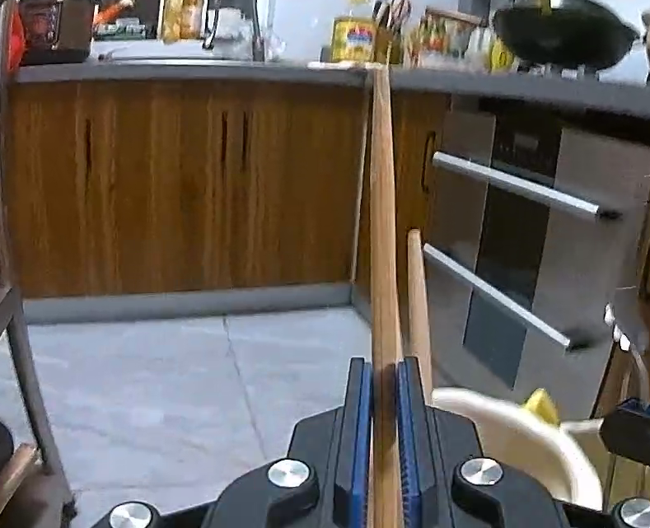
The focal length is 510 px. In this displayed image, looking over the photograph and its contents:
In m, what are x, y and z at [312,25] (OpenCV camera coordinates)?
(-0.066, -0.946, 1.860)

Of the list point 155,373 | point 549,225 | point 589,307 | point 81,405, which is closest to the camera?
point 589,307

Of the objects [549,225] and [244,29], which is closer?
[549,225]

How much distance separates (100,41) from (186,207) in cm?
85.5

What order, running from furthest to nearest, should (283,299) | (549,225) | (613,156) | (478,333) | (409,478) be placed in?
(283,299)
(478,333)
(549,225)
(613,156)
(409,478)

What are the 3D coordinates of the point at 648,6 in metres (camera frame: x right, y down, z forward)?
(0.858, -0.702, 1.032)

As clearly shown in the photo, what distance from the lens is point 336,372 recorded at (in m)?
1.36

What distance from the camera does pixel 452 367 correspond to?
1.11 meters

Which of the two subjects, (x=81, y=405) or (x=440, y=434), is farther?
(x=81, y=405)

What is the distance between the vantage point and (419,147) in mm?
1202

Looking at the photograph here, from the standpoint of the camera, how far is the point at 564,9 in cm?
89.9

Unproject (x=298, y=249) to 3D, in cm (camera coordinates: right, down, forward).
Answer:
(-8.4, -4.7, 160.9)

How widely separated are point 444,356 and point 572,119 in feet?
2.05

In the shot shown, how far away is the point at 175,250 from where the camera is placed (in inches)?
58.74

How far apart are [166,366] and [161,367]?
17mm

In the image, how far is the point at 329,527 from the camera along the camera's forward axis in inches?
2.82

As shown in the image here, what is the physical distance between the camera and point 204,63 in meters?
1.32

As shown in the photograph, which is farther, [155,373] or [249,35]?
[249,35]

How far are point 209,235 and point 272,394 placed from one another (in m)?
0.53

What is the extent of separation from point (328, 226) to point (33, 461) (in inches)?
45.35

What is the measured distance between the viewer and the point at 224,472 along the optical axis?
0.97 metres

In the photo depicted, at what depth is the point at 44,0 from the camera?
1.20m

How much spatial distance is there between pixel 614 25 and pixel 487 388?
845mm
